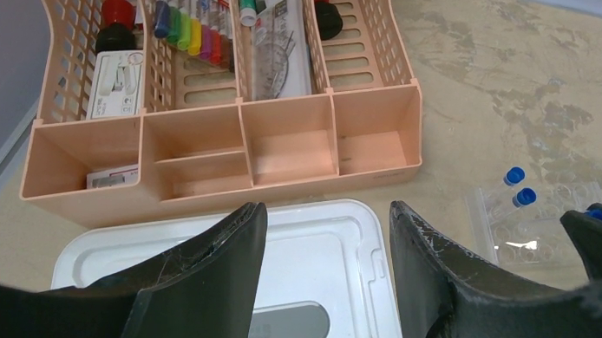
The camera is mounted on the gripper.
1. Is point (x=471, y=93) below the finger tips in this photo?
No
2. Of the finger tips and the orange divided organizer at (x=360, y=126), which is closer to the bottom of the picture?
The finger tips
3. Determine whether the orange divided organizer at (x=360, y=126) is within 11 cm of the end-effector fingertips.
No
